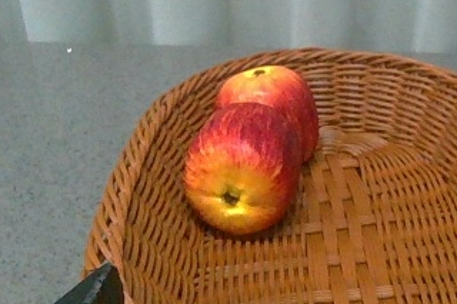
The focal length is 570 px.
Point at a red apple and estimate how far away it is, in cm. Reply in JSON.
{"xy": [277, 87], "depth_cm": 36.0}
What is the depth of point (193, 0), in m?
0.648
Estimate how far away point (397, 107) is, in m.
0.433
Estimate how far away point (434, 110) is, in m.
0.411
